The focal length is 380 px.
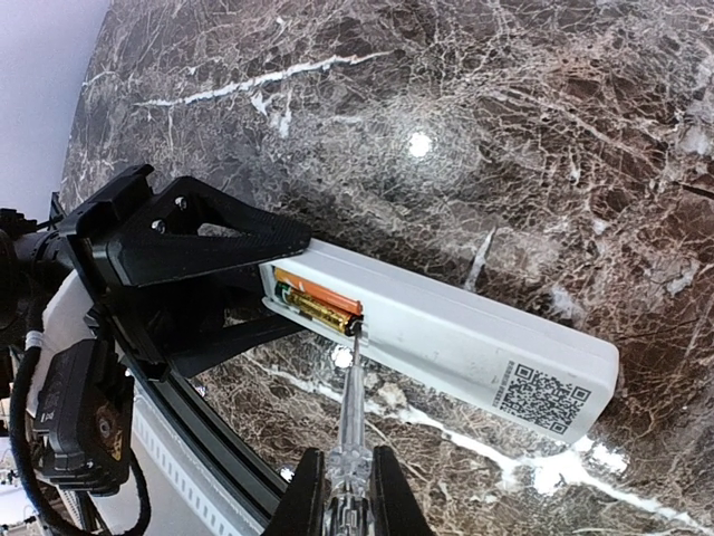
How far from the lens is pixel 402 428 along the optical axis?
0.16 metres

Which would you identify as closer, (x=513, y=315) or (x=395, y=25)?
(x=513, y=315)

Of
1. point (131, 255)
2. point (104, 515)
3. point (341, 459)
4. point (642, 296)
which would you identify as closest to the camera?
point (341, 459)

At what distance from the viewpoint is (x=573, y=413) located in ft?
0.33

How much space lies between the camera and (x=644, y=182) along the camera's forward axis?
10.5 centimetres

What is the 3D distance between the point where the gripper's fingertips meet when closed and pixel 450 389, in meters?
0.05

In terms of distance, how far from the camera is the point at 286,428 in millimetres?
205

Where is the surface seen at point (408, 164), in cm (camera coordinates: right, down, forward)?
(2.7, -4.4, 15.8)

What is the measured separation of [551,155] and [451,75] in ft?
0.18

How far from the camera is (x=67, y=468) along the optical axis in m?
0.08

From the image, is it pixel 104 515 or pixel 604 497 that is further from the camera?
pixel 104 515

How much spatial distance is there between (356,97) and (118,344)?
169 mm

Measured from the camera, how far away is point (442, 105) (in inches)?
5.80

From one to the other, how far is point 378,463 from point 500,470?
3.60 inches

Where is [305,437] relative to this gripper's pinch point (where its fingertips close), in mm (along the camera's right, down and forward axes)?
(-23, 41, 104)

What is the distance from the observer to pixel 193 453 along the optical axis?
26.6cm

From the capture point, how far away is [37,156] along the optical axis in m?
0.46

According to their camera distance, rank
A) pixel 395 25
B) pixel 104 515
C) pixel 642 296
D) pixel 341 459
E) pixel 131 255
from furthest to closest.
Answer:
pixel 104 515 → pixel 395 25 → pixel 131 255 → pixel 642 296 → pixel 341 459

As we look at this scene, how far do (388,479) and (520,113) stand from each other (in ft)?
0.43

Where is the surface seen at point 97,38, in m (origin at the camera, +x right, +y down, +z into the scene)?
(-0.375, -0.346, 0.418)

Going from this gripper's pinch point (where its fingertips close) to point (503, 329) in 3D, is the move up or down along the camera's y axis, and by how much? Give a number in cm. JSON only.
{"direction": "up", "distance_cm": 3.3}

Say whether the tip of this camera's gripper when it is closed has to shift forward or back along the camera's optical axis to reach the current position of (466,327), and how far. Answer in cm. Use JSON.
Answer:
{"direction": "forward", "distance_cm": 2.0}

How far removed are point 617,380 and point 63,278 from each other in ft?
0.83

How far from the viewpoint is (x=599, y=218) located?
11.5 cm

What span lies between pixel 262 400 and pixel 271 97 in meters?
0.18

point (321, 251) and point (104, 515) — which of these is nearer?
point (321, 251)

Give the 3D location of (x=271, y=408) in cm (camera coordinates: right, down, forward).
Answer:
(-4.4, 8.1, 21.1)
